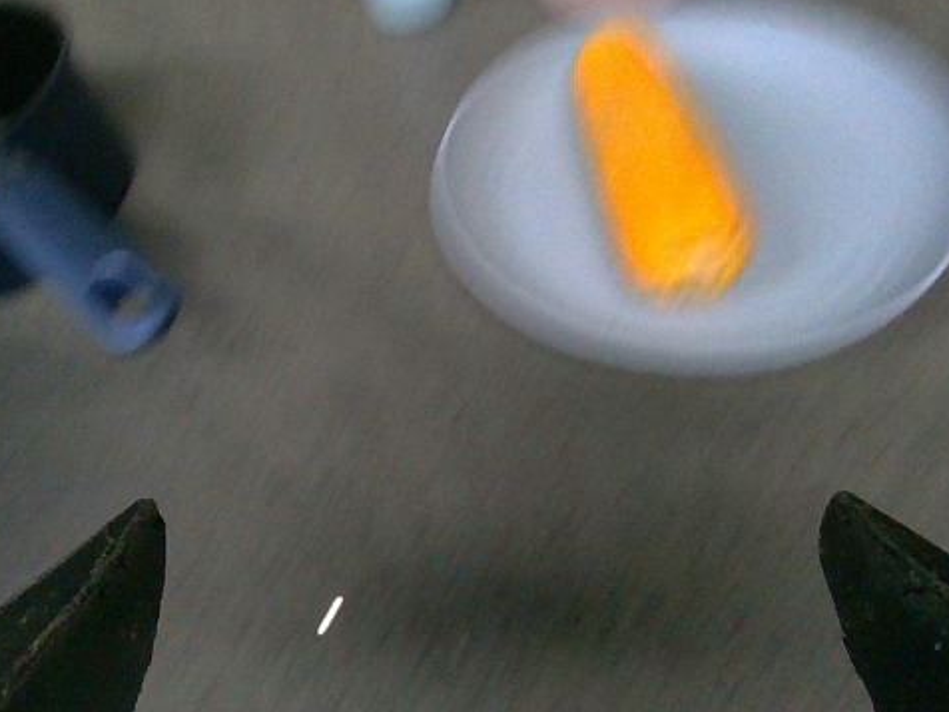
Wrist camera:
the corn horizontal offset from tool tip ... 8.8 cm to the right
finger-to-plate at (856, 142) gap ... 34.0 cm
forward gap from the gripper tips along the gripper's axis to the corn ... 20.9 cm
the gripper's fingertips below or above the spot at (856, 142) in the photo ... below
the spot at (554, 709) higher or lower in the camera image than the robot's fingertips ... lower
